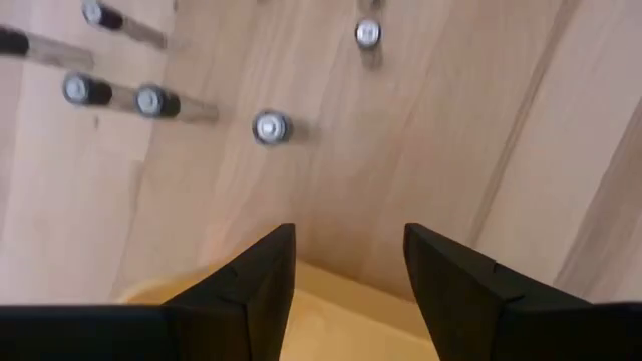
Query: Is the battery at (273, 128) leftward or rightward of the gripper? Answer in a sentence.
Result: With the gripper as reference, the battery at (273, 128) sits to the left.
Query: Does the TCP fall short of the battery at (273, 128) after 83 millimeters along its heading? True or false?
Result: False.
Query: In the end effector frame, what up/down move lines me up with the battery at (273, 128)? Answer in a sentence.
Result: Seen from the wrist camera, the battery at (273, 128) sits off the gripper axis vertically, at 28 millimeters up.
